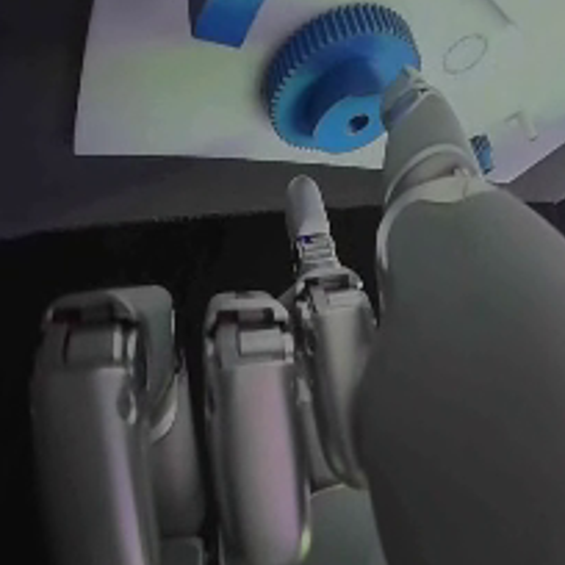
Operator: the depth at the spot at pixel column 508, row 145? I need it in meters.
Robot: 0.251 m
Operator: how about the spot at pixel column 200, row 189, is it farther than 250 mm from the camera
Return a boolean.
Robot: false
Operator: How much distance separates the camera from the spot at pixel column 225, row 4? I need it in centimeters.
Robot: 7.3 cm
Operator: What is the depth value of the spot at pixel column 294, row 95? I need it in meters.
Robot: 0.123 m
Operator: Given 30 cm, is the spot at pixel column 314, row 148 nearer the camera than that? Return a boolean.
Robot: true
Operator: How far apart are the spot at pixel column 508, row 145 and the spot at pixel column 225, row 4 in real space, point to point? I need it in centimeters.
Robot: 26.5 cm
